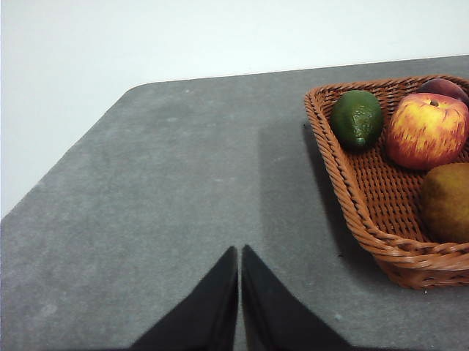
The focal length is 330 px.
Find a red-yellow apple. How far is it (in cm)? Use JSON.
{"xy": [429, 124], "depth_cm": 29.5}
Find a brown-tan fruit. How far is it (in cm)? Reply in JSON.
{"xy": [445, 186], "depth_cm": 24.4}
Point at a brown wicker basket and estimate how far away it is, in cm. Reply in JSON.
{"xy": [377, 191], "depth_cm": 31.4}
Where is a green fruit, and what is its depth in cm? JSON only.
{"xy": [357, 122], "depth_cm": 34.7}
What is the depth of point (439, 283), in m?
0.218
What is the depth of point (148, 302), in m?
0.247
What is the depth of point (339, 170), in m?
0.264
